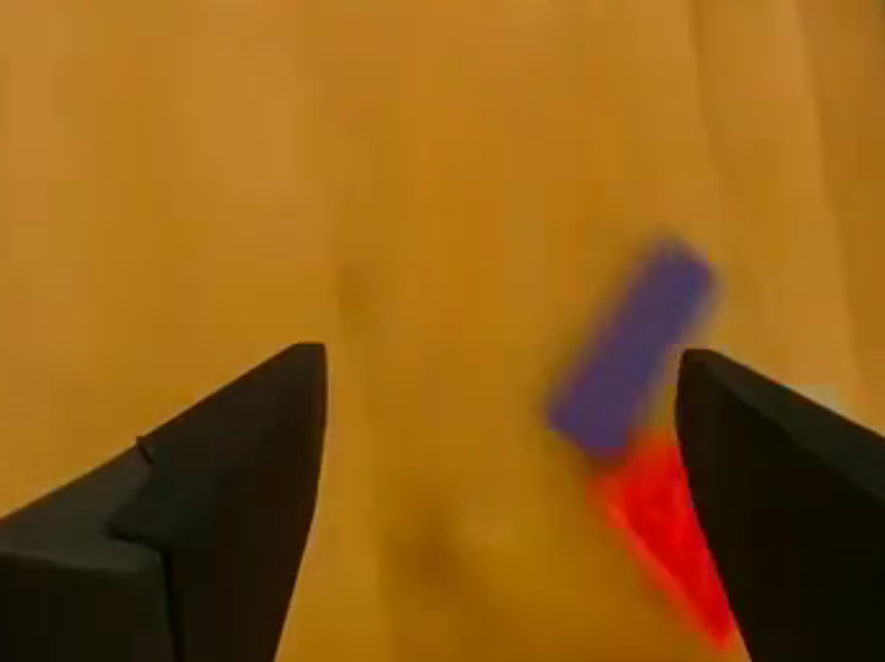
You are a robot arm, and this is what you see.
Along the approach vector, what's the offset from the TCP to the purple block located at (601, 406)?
about 0.153 m
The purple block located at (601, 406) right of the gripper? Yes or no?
yes
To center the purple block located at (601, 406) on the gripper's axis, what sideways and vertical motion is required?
right: 0.049 m / down: 0.097 m
